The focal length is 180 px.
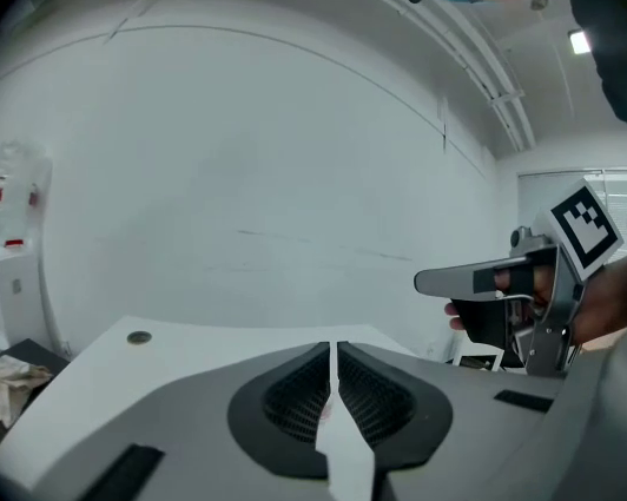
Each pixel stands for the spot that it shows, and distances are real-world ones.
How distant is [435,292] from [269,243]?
0.681m

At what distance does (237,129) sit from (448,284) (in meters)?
0.883

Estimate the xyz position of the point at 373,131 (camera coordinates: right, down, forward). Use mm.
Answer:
(321, -680, 867)

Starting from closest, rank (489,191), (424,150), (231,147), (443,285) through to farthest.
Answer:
(443,285) < (231,147) < (424,150) < (489,191)

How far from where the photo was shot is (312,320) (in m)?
0.836

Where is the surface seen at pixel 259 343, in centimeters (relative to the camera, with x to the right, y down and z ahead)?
(-16.0, 26.9, 47.9)

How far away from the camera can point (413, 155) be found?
38.50 inches

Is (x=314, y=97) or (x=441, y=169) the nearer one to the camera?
(x=314, y=97)

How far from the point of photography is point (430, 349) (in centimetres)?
122.4

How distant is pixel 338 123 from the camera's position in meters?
0.799

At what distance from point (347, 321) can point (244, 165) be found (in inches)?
35.08

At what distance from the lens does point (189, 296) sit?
0.652 m

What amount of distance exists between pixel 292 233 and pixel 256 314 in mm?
386

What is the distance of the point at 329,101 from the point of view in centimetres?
77.1

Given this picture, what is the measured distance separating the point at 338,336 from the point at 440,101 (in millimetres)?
2034

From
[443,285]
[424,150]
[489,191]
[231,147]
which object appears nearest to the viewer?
[443,285]

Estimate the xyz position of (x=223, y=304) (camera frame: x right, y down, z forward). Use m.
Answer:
(-0.380, 0.223, 0.699)

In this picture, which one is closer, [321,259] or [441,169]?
[321,259]

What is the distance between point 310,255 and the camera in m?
0.810

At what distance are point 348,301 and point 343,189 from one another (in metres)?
0.572

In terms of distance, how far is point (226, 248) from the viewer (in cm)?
69.4

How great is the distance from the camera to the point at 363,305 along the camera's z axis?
931mm

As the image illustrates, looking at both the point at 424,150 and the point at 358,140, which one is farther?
the point at 424,150
